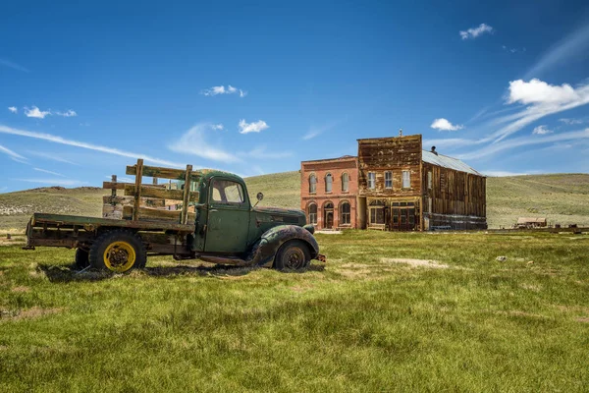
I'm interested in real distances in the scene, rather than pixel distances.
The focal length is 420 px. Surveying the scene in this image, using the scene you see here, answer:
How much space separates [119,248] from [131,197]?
3.63 feet

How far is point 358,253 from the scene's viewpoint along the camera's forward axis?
53.1ft

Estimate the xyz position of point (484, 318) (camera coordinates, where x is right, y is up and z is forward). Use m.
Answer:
(2.56, -1.64, 5.69)

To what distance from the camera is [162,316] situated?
5.33m

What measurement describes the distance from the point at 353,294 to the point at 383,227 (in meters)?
32.4

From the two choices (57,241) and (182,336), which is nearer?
(182,336)

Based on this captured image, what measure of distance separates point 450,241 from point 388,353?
2242 cm

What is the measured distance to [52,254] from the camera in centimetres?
1370

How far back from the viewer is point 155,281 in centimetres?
784

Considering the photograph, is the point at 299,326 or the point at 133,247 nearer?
the point at 299,326

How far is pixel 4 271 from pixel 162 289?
4013mm

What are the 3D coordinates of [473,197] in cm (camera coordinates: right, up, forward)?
(1998, -16, 4716)

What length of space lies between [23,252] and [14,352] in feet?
39.1

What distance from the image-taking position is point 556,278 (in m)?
9.47

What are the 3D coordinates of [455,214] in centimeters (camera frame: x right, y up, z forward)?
(1630, -184, 4294)

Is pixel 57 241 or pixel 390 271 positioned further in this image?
pixel 390 271

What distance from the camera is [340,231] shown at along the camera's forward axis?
38.1 m

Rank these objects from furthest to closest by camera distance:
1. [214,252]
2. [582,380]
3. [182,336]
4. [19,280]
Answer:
[214,252], [19,280], [182,336], [582,380]

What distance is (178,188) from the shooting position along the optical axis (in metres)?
9.99

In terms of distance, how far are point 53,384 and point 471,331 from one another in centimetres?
429

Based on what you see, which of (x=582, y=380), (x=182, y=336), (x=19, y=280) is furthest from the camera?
(x=19, y=280)

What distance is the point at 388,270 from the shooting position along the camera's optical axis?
10773 millimetres

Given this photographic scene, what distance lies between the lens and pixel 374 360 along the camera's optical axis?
3959 millimetres
